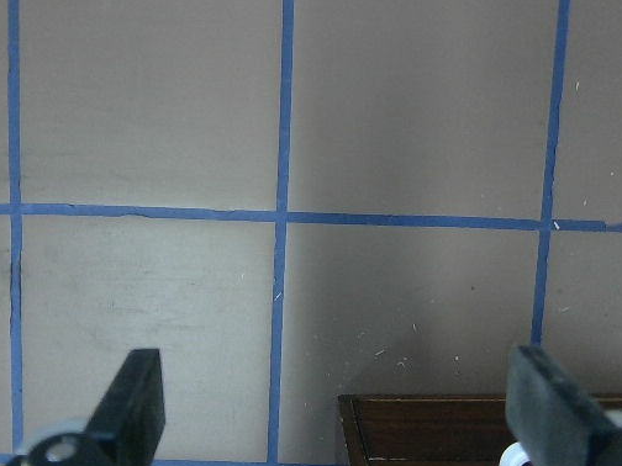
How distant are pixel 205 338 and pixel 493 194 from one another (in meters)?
0.294

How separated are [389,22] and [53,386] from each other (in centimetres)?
45.1

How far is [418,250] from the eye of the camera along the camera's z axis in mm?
530

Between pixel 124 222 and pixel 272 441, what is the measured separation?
24.7 centimetres

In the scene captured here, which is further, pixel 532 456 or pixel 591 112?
pixel 591 112

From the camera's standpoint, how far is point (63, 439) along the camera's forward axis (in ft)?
0.331

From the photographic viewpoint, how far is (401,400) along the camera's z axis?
20.95 inches

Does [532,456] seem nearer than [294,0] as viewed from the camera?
Yes

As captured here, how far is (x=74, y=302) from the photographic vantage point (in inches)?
20.66

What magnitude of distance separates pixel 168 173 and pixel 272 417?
246 millimetres

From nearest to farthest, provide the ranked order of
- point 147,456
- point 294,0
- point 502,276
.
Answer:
point 147,456, point 294,0, point 502,276

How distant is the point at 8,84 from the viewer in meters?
0.499

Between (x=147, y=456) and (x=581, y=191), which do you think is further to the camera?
(x=581, y=191)

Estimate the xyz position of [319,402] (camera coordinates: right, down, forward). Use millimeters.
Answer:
(7, 158, 544)

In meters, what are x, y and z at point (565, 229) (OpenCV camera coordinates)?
(0.232, -0.003, 0.532)

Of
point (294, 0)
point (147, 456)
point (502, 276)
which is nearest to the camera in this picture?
point (147, 456)

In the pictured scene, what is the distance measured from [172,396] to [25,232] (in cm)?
20.2

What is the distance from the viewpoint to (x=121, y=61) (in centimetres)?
50.0

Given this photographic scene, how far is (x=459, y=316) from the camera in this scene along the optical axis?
53.8 centimetres

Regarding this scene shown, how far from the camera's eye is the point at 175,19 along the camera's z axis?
0.497 m

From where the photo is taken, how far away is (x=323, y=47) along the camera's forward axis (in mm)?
505

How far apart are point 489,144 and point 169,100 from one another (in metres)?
0.288

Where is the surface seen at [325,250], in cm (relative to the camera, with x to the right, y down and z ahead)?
(1.3, 1.6, 52.7)
